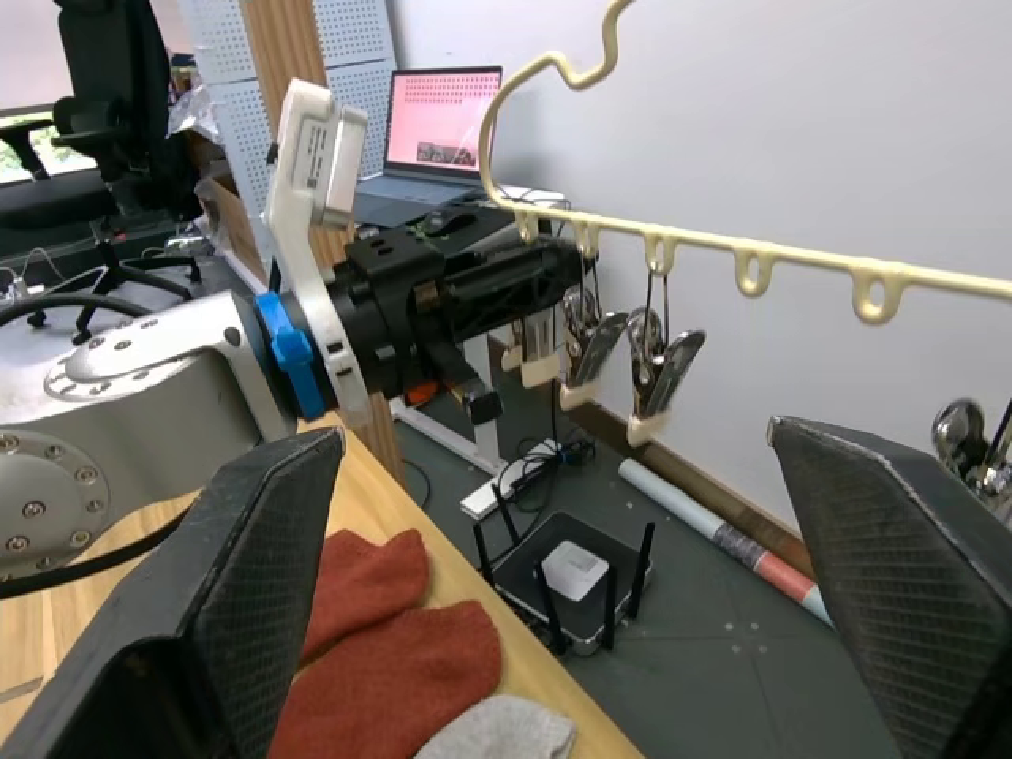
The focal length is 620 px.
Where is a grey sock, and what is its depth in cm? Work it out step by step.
Position in the image: (508, 726)
Endpoints: (445, 727), (574, 727)
Size in the image = 574 − 445 = 129 px
True size ≈ 6.9 cm
Depth = focal length × true size / size in the image = 620 × 6.9 / 129 = 33.2 cm
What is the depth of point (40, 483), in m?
0.178
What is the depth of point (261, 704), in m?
0.071
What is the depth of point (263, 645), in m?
0.071
